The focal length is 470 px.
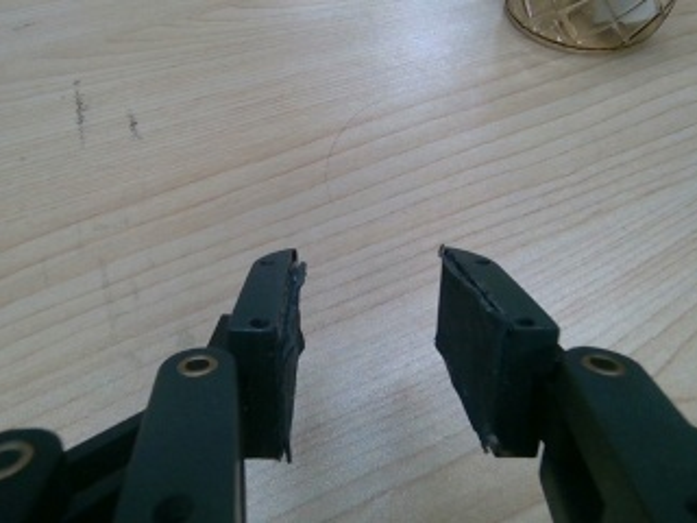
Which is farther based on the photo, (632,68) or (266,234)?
(632,68)

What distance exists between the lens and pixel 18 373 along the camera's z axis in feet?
0.446

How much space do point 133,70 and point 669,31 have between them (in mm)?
246

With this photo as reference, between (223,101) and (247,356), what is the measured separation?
0.154m

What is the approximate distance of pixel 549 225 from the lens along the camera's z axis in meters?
0.168

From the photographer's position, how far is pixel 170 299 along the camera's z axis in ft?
0.491

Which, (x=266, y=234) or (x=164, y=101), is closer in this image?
(x=266, y=234)

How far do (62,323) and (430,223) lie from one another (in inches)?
4.95

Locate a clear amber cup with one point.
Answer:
[587,22]

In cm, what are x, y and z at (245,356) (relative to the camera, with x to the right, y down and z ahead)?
(-1.6, 1.5, 7.4)

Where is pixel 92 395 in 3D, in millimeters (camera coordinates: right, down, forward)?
(-75, 39, 133)

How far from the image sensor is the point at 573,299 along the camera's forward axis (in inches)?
6.03

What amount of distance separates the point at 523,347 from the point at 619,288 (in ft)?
0.323

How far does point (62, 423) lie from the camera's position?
12.9 cm

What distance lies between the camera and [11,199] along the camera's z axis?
16.9cm

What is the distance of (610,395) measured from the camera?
2.59 inches

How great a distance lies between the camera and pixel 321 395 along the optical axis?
5.33 inches

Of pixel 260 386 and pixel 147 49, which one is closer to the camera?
pixel 260 386
